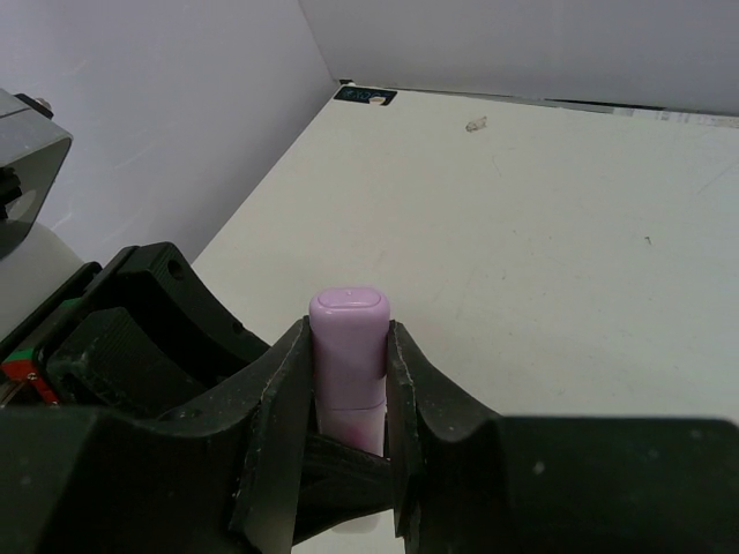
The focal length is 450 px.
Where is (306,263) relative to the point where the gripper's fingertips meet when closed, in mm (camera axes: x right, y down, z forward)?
(-70, -41, 394)

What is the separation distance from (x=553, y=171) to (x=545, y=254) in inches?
4.43

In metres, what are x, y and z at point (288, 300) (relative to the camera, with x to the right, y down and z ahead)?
(-0.094, 0.019, 0.523)

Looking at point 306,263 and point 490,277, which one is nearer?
point 490,277

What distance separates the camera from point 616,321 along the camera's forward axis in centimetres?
39.6

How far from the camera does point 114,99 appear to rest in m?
0.525

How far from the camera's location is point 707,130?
0.469m

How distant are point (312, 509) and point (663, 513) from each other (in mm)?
149

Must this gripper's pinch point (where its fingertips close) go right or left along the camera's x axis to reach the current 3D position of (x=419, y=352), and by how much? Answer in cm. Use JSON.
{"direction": "right", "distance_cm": 1.9}

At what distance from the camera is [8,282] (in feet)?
0.382

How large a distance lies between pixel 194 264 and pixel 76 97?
0.230 metres

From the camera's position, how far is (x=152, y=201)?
0.602 m

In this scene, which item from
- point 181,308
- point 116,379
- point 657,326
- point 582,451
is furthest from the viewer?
point 657,326

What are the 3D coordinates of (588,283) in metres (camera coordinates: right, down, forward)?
(0.205, 0.000, 0.422)

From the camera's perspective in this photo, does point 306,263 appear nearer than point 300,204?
Yes

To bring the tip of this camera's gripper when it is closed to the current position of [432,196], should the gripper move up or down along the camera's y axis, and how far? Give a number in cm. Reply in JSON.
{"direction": "up", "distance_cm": 12.0}

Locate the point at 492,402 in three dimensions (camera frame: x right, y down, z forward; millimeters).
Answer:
(107, 103, 393)

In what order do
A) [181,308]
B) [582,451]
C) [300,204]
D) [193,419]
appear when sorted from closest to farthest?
[582,451] < [193,419] < [181,308] < [300,204]

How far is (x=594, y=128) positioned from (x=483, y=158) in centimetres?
12.8

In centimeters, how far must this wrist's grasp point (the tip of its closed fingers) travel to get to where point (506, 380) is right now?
28.8

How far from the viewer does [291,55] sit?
71.2 centimetres

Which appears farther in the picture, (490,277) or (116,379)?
(490,277)

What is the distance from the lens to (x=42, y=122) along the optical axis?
0.103 meters

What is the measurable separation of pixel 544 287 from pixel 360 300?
13.81 inches

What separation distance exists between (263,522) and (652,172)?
1.708 ft

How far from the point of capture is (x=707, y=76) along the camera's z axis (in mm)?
490

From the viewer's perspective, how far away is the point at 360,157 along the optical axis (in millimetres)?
615
